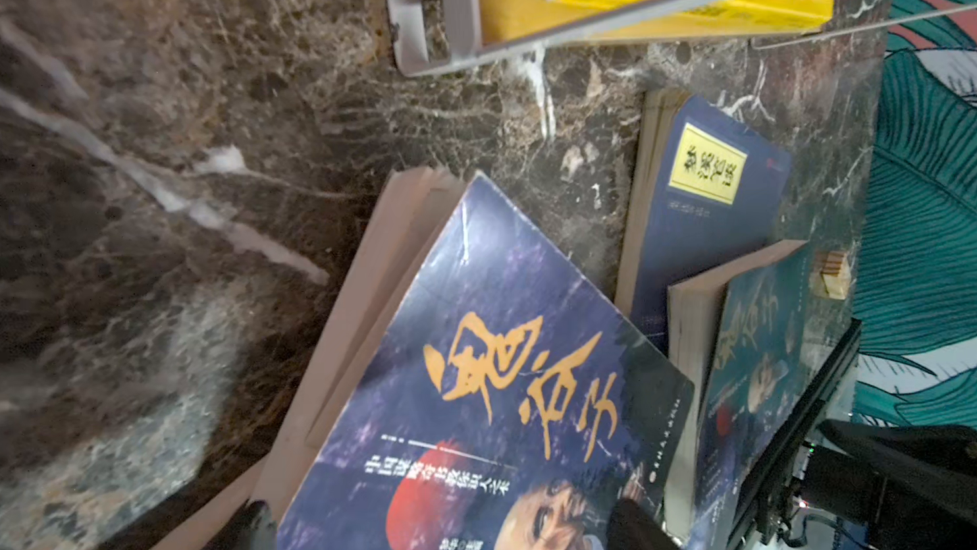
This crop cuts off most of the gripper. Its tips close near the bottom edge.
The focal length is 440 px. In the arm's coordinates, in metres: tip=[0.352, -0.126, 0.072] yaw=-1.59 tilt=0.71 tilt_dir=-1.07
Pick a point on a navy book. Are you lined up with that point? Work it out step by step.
Navy book: at (510, 419)
Going straight down, the gripper lands at: (366, 462)
Error right in the image ~ 0.057 m
Error up in the image ~ -0.006 m, after correcting for the viewing angle (in raw pixels, the point is above the landing spot)
Image right, in the arm's axes = (cos(yaw), sin(yaw)) = (cos(-1.59), sin(-1.59)) = (-0.019, -1.000)
Image up, in the arm's axes = (-sin(yaw), cos(yaw)) = (1.000, -0.019)
Move = error right * image right + error up * image up = 0.057 * (-0.019, -1.000) + (-0.006) * (1.000, -0.019) = (-0.007, -0.057) m
Goal = tip + move = (0.352, -0.126) + (-0.007, -0.057) = (0.345, -0.183) m
Length of the move = sqrt((-0.007)**2 + (-0.057)**2) = 0.057 m
Lined up (within 0.02 m)? 0.057 >= 0.02, so no
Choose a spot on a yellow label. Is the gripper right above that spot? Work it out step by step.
Yellow label: at (708, 169)
Going straight down, the gripper lands at: (366, 462)
Error right in the image ~ 0.233 m
Error up in the image ~ 0.083 m
Image right, in the arm's axes = (cos(yaw), sin(yaw)) = (cos(-1.59), sin(-1.59)) = (-0.019, -1.000)
Image up, in the arm's axes = (-sin(yaw), cos(yaw)) = (1.000, -0.019)
Move = error right * image right + error up * image up = 0.233 * (-0.019, -1.000) + 0.083 * (1.000, -0.019) = (0.079, -0.235) m
Goal = tip + move = (0.352, -0.126) + (0.079, -0.235) = (0.431, -0.361) m
Length of the move = sqrt(0.079**2 + (-0.235)**2) = 0.248 m
Lined up (within 0.02 m)? 0.248 >= 0.02, so no
